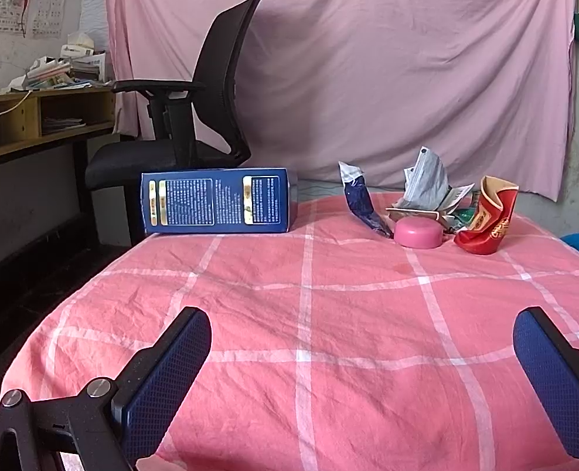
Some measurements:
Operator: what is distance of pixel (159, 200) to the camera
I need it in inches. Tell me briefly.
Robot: In camera coordinates, pixel (159, 200) has a depth of 16.7 in.
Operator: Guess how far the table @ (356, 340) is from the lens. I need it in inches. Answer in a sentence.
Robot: The estimated depth of the table @ (356, 340) from the camera is 9.6 in.
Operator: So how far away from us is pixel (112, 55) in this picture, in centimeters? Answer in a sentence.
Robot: The estimated depth of pixel (112, 55) from the camera is 115.0 cm.
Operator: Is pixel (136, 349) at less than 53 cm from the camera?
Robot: yes
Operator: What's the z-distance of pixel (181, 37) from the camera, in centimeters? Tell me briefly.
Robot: From the lens, pixel (181, 37) is about 116.9 cm away.
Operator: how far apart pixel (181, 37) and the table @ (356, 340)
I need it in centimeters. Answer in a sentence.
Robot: In the real scene, pixel (181, 37) and the table @ (356, 340) are separated by 131.4 cm, point to point.
